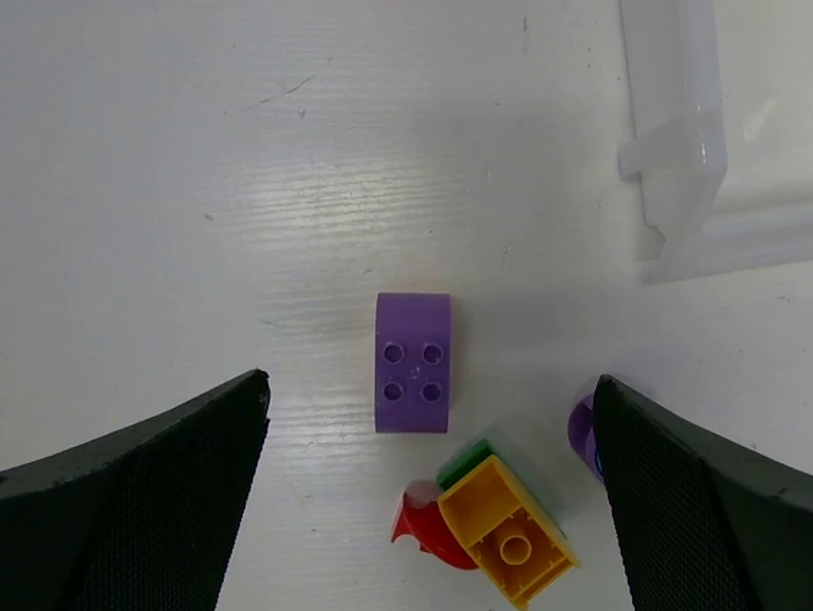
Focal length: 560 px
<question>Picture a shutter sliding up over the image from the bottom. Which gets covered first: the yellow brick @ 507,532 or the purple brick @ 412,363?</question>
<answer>The yellow brick.</answer>
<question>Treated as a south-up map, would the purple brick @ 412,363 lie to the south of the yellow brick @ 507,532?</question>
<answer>Yes.</answer>
